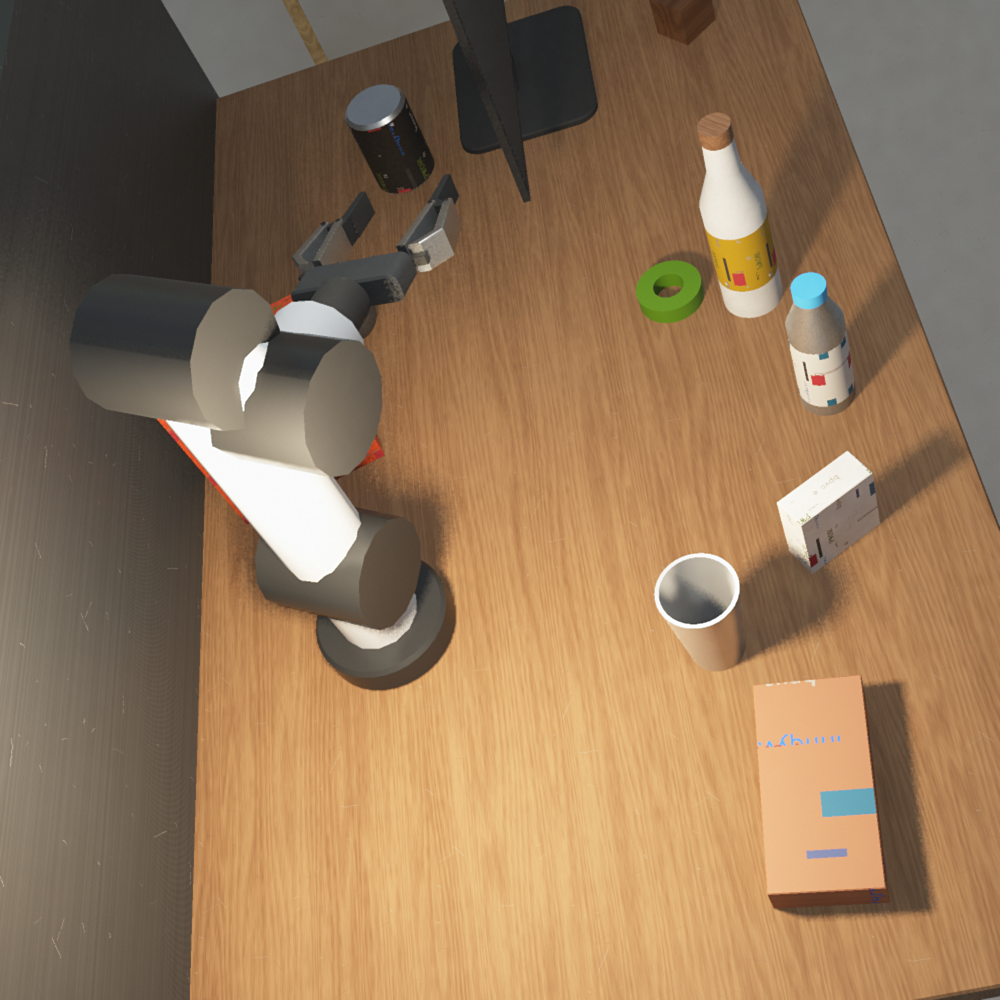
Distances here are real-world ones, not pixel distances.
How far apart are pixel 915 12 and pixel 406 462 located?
1913 millimetres

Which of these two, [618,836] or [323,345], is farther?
[618,836]

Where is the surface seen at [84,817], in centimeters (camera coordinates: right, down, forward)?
(-32.7, 25.0, 107.9)

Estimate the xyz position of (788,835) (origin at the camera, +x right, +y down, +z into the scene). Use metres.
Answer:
(0.221, 0.257, 1.050)

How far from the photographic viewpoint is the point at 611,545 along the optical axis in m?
1.28

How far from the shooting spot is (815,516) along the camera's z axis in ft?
3.75

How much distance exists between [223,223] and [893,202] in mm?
1361

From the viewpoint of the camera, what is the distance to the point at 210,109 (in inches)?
71.99

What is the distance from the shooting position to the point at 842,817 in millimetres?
1045

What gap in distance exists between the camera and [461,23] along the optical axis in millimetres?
1274

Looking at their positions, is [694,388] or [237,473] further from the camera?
[694,388]

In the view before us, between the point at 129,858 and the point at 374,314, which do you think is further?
the point at 374,314

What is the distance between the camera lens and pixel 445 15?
10.685 feet

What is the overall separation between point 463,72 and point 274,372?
0.89 m

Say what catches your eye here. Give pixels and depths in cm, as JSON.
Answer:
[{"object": "can", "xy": [390, 139], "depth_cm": 157.2}]

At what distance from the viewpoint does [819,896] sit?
103.0 cm

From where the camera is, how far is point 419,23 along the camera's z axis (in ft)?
10.73

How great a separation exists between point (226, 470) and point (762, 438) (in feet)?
1.74
